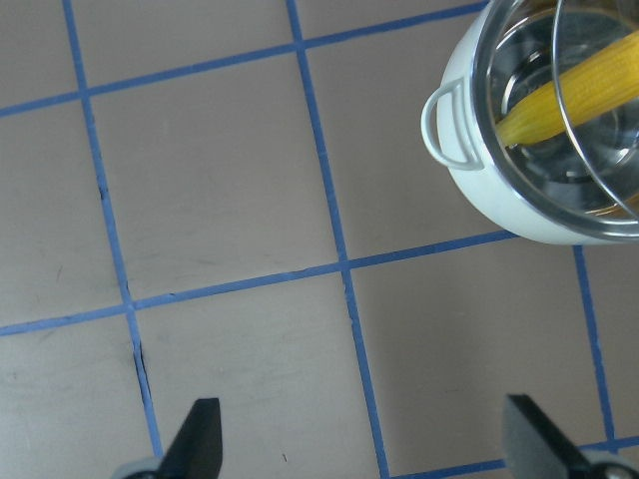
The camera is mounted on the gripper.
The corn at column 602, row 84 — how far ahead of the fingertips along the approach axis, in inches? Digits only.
9.3

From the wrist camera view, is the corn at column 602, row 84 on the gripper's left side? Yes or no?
No.

